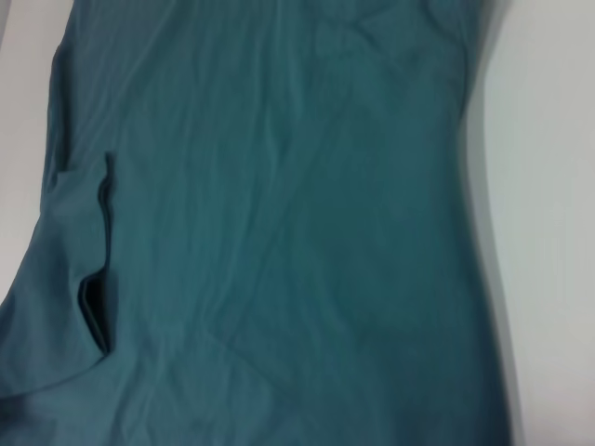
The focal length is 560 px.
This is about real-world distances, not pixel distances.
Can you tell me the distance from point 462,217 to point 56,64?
52.4cm

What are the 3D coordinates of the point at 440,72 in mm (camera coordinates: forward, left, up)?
(247, -60, 66)

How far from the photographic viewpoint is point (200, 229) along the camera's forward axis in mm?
354

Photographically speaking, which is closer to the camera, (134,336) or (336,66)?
(336,66)

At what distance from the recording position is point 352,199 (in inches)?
10.56

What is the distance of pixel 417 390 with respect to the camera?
8.69 inches

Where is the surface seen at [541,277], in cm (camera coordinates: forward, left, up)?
(20.1, -8.4, -1.9)

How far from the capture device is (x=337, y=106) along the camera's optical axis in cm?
29.0

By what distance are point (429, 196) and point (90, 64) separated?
1.425 ft

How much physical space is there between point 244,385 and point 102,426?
144mm

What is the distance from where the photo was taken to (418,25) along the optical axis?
0.858 ft

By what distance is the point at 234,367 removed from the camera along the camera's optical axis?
0.30 metres

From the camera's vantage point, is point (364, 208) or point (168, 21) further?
point (168, 21)

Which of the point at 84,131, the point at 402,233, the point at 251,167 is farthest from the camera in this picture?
the point at 84,131

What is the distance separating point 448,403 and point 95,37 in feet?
1.66

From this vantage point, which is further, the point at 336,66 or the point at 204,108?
the point at 204,108

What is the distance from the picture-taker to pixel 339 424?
0.24 metres

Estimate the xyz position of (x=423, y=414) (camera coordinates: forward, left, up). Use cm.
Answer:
(21.7, -4.6, -7.3)

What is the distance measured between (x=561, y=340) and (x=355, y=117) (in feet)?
0.46

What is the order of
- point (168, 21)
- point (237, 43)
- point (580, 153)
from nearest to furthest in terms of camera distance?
point (580, 153) < point (237, 43) < point (168, 21)

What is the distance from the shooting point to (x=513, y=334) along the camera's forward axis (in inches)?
8.02

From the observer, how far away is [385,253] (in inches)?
9.74

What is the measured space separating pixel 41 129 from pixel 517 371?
58.3 cm
